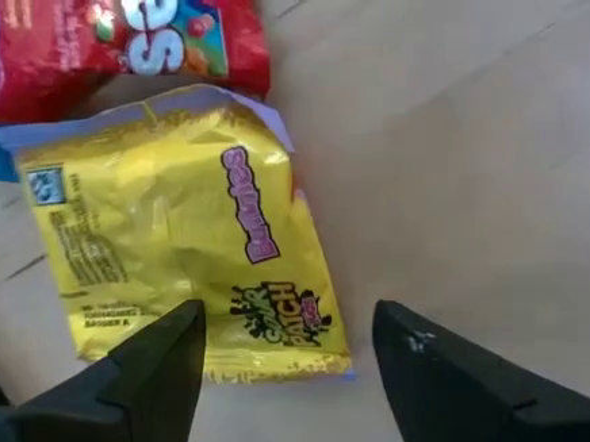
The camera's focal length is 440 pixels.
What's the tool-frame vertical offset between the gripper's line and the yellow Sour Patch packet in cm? up by 2.5 centimetres
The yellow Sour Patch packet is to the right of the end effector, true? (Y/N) N
